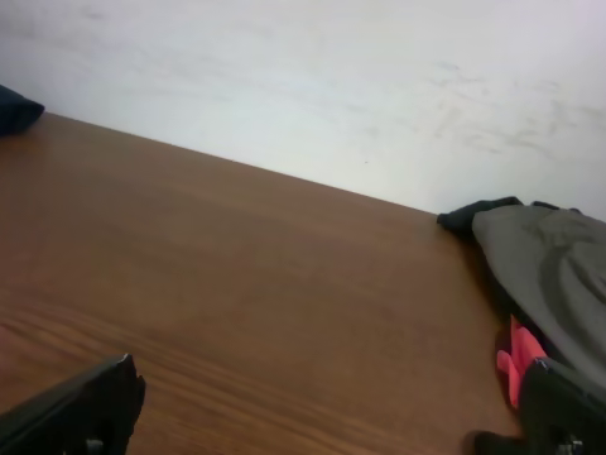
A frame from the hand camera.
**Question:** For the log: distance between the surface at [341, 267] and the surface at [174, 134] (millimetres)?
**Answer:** Around 392 mm, point to point.

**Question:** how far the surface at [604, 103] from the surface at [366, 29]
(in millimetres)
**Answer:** Roughly 315 mm in a straight line.

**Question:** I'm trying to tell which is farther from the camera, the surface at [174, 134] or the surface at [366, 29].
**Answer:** My answer is the surface at [174, 134].

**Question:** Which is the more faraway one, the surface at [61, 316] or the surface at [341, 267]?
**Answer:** The surface at [341, 267] is farther.

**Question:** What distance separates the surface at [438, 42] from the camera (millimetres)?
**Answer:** About 512 mm.

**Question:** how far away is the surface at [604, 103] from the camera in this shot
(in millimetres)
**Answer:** Somewhere near 486 mm.

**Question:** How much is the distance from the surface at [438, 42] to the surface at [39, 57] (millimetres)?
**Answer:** That's roughly 627 mm.

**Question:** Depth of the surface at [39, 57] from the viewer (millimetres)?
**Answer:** Approximately 688 mm.

